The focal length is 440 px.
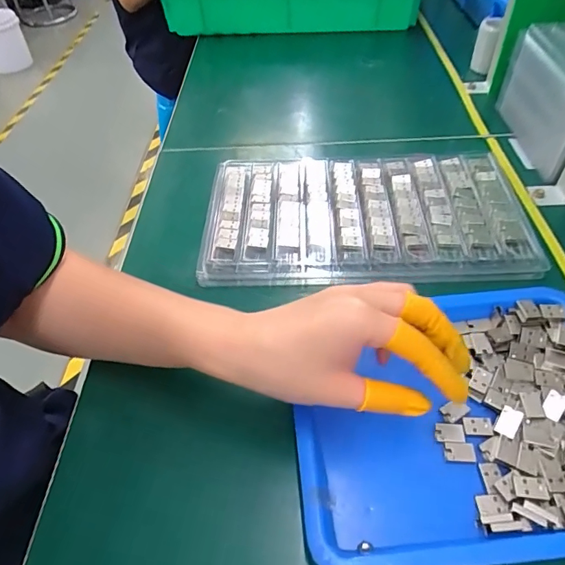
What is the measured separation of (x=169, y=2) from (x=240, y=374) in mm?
754

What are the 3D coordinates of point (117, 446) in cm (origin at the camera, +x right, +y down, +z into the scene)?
(-12.2, 12.1, 33.0)

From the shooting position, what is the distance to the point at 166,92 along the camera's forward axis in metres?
1.187

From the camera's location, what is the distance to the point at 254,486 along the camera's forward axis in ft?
1.168

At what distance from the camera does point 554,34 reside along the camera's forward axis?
0.486 m

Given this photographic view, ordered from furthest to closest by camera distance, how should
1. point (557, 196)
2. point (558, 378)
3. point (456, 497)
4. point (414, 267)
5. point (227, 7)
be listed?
1. point (227, 7)
2. point (557, 196)
3. point (414, 267)
4. point (558, 378)
5. point (456, 497)

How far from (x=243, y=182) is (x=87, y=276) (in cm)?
19.4

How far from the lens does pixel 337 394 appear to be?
0.818 feet

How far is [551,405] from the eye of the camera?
288 millimetres

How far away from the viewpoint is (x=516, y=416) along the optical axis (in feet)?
0.936

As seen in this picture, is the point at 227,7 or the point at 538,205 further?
the point at 227,7

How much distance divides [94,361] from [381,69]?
56.4 cm

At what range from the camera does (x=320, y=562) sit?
0.763ft

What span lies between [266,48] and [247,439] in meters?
0.643

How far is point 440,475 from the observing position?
10.90 inches

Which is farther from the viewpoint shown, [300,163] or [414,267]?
[300,163]

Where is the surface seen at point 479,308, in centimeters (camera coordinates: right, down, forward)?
(15.0, 1.9, 33.8)

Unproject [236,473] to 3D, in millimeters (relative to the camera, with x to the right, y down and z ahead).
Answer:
(-36, 153, 355)

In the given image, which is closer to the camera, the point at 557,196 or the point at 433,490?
the point at 433,490

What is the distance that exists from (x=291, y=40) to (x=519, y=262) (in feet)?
1.931

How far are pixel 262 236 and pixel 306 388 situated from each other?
0.636 ft

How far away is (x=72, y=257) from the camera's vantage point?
330 mm

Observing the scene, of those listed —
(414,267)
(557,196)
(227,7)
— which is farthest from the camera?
(227,7)
